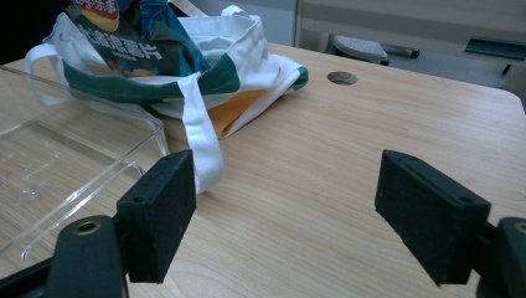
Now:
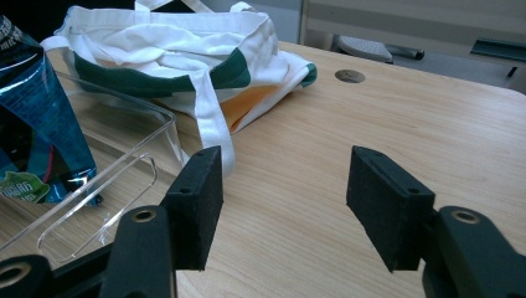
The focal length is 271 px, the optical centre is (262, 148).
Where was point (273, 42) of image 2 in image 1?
[263, 46]
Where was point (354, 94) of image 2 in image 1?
[346, 97]
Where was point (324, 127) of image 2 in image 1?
[315, 130]
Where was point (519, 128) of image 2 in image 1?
[508, 128]
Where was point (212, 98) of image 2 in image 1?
[200, 105]
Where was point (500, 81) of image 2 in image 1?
[495, 78]
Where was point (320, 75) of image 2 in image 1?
[312, 77]
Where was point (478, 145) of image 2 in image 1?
[468, 146]
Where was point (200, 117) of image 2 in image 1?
[188, 124]
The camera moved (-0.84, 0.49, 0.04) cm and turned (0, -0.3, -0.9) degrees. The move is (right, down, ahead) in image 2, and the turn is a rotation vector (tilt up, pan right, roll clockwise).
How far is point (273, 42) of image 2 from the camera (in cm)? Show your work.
Same point in image 1: (263, 46)
Lens distortion: small
Corrected for the turn = (263, 46) rotated by (0, 0.3, 0.9) degrees = (266, 46)
Parallax in x = 266 - 273 = -7 px, too small to triangulate
Estimated depth ~ 32.8 cm
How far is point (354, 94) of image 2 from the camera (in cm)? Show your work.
Same point in image 1: (346, 97)
Lens distortion: small
Corrected for the turn = (346, 97) rotated by (0, 0.3, 0.9) degrees = (348, 98)
Parallax in x = 348 - 354 = -6 px, too small to triangulate
Estimated depth ~ 39.8 cm
